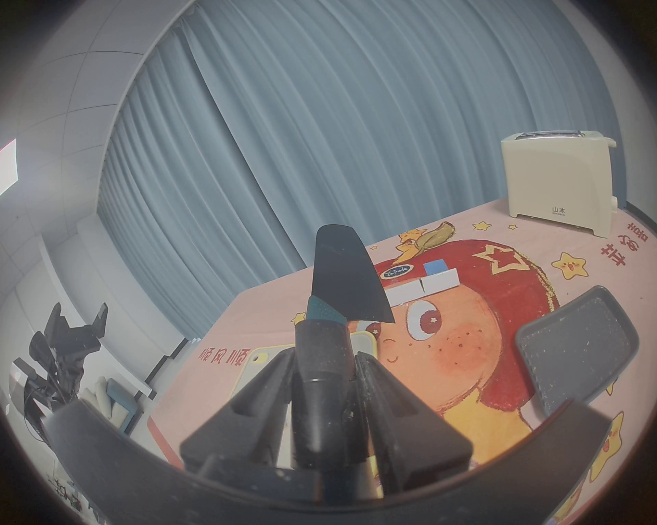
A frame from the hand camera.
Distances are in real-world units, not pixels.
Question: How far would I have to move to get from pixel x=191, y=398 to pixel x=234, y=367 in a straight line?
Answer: About 14.3 cm.

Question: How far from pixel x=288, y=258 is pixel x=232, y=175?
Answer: About 62.9 cm.

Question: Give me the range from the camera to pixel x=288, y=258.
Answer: About 112.9 cm.

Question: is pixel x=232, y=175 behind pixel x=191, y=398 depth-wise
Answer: Yes.

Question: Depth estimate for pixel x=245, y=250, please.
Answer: About 121.8 cm.

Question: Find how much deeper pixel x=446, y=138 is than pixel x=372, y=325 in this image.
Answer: About 39.7 cm.

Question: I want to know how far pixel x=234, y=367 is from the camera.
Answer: About 31.0 cm.

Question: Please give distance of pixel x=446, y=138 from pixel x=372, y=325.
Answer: About 95.2 cm.

